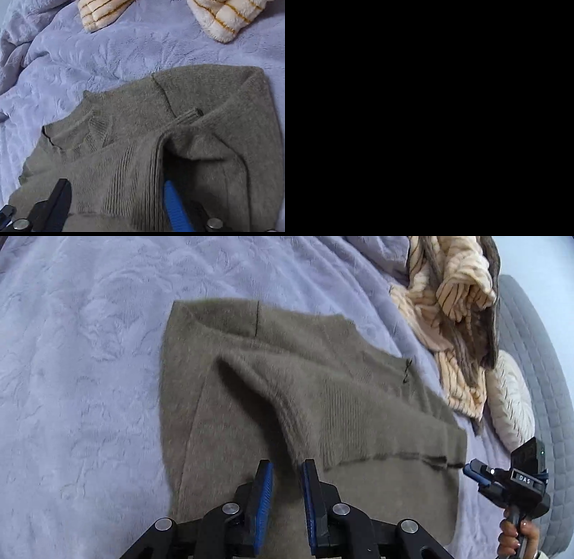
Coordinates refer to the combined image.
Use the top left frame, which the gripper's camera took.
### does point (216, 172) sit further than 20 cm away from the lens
No.

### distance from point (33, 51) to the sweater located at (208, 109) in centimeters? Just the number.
43.2

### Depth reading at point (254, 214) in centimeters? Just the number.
11.2

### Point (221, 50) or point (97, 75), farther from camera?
point (97, 75)

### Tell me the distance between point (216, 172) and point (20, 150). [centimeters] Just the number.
45.3

